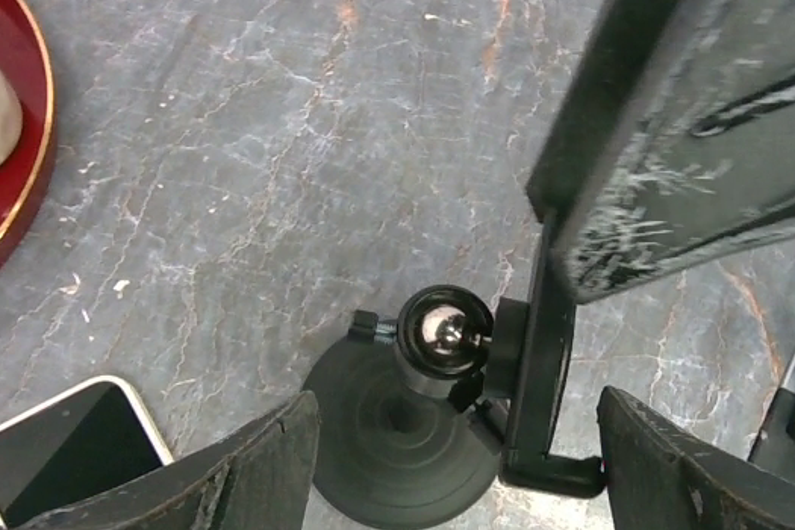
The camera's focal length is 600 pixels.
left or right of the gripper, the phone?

Hmm, left.

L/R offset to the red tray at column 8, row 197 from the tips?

Roughly 24.4 centimetres left for the red tray.

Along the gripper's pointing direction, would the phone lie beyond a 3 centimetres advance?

Yes.

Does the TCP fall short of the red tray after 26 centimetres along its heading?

No.

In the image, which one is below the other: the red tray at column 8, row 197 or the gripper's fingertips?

In the image, the gripper's fingertips are below the red tray at column 8, row 197.

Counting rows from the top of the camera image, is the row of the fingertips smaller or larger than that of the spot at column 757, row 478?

The row number is smaller for the fingertips.

